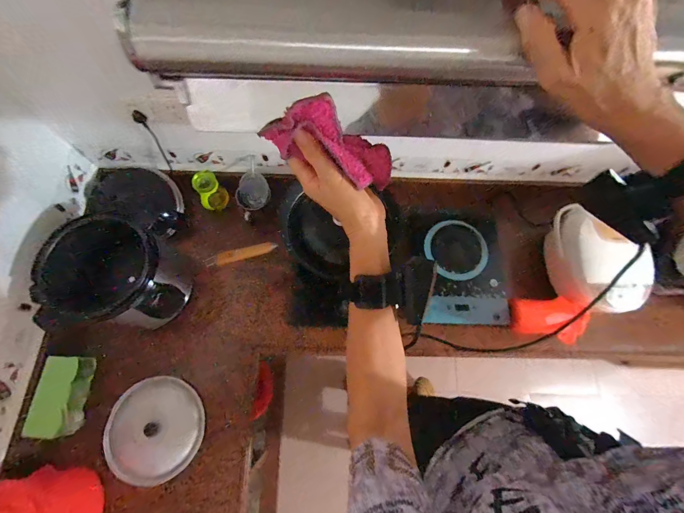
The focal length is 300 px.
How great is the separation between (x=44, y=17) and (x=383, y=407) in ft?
4.232

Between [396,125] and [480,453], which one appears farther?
[396,125]

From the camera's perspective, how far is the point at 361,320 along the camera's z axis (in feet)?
1.060

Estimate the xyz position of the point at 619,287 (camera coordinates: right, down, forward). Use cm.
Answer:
(79.6, 8.7, 87.4)

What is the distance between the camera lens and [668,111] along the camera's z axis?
0.763 feet

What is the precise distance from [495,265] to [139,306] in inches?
43.36

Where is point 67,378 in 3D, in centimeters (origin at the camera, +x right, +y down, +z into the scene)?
(-77.0, 34.3, 85.5)

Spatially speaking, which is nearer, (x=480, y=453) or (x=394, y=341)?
(x=394, y=341)

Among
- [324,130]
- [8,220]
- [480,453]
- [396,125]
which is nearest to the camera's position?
[324,130]

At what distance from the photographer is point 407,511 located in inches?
8.72

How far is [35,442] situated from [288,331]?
0.707 metres

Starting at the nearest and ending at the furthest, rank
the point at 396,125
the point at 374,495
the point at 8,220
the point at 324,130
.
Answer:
the point at 374,495 < the point at 324,130 < the point at 396,125 < the point at 8,220

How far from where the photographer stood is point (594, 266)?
0.846 m

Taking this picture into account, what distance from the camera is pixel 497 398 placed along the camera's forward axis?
174.4 centimetres

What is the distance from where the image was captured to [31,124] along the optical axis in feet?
2.790

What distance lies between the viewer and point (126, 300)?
0.935 m

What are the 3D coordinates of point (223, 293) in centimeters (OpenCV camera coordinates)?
(-38.5, 12.1, 98.8)

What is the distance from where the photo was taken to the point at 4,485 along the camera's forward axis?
29.39 inches

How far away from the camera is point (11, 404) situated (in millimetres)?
784

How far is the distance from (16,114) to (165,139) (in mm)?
346

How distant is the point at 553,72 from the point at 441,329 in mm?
826

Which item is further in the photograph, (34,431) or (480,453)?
(34,431)

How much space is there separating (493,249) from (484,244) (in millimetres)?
37
